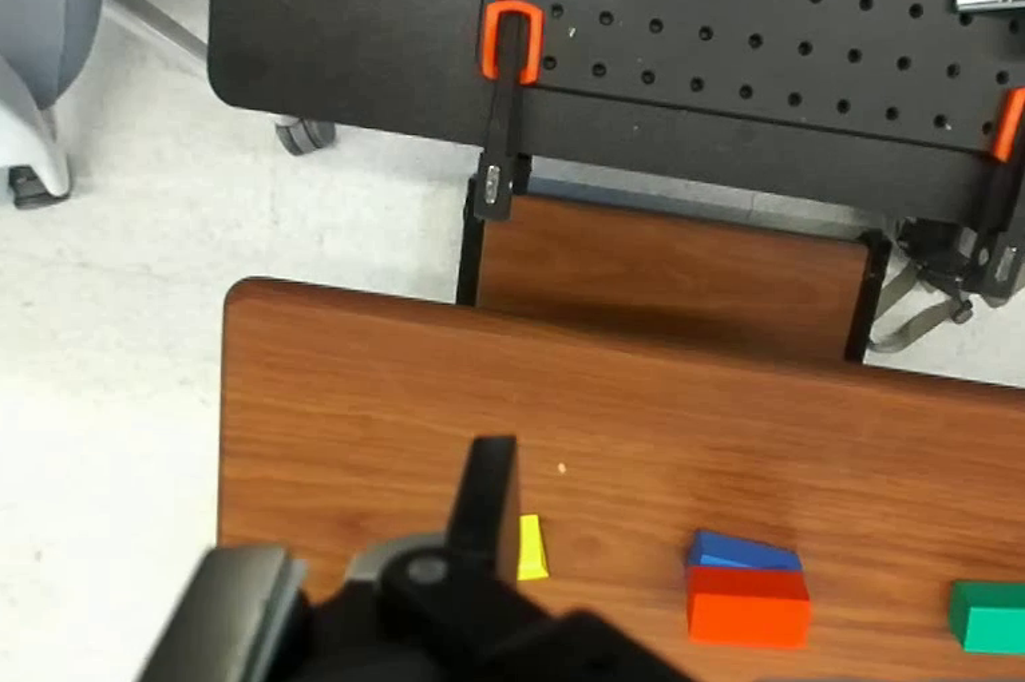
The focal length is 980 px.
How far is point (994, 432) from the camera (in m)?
0.540
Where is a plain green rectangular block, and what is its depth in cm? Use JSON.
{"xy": [1012, 619], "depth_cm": 54.2}
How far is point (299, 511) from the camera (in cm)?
56.0
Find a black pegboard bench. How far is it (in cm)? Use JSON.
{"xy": [784, 50], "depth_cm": 49.2}
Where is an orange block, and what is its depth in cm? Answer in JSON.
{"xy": [748, 607], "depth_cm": 52.1}
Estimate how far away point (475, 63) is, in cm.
52.5
